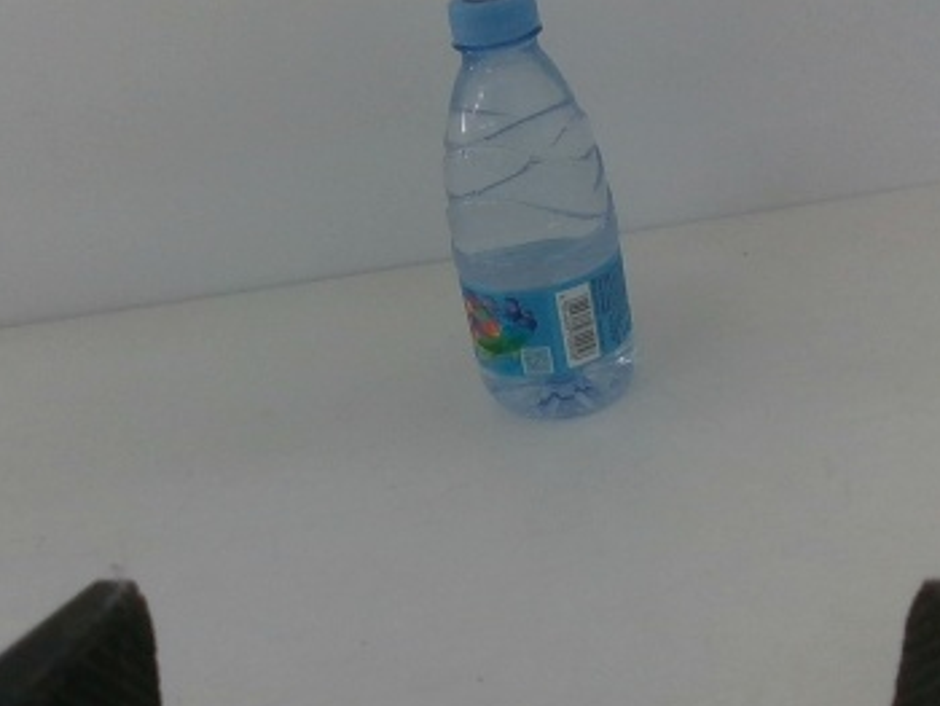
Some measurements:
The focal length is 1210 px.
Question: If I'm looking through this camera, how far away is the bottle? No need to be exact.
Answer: 448 mm.

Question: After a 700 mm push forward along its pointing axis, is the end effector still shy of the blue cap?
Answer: No.

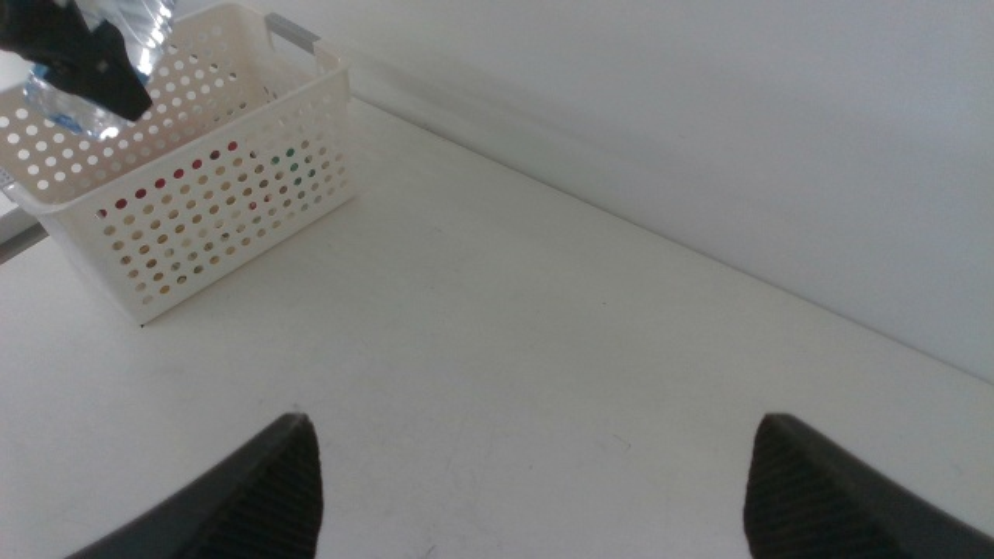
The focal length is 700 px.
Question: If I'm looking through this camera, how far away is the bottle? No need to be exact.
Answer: 440 mm.

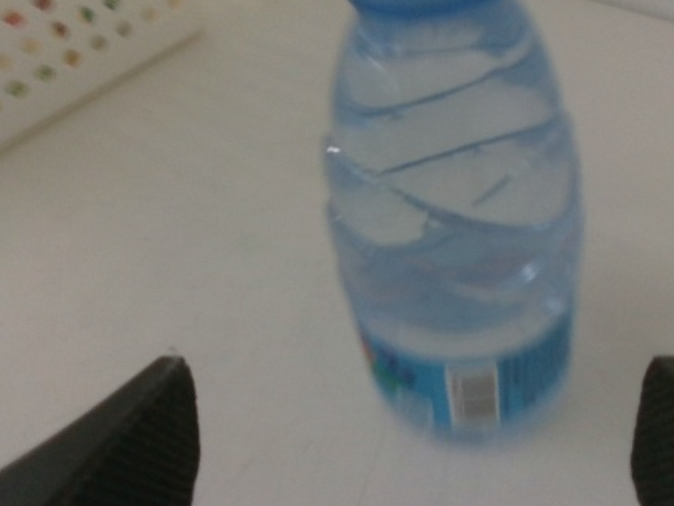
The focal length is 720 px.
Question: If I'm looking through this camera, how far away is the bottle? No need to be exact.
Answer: 174 mm.

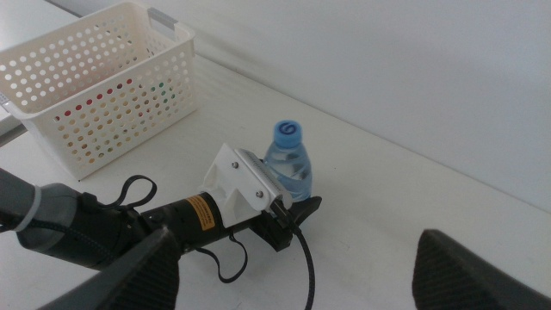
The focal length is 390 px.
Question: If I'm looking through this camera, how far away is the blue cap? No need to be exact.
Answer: 421 mm.

